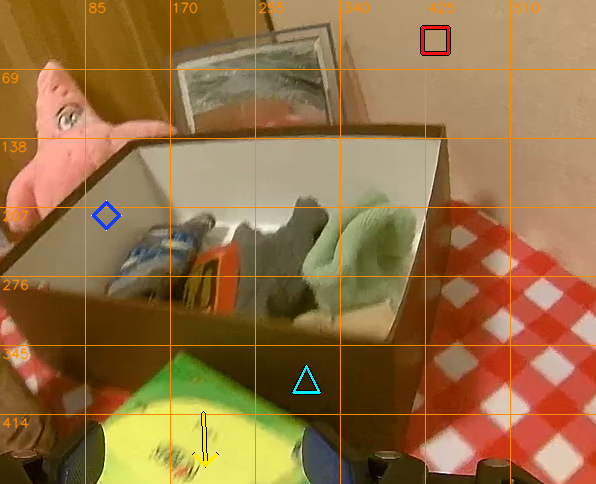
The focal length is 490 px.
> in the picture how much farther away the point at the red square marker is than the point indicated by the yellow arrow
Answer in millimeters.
~229 mm.
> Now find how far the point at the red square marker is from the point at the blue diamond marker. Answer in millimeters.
~384 mm.
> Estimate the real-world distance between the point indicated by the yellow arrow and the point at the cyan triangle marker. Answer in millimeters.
~73 mm.
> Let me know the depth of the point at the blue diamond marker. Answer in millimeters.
~505 mm.
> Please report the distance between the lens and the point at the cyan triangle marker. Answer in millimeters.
~270 mm.
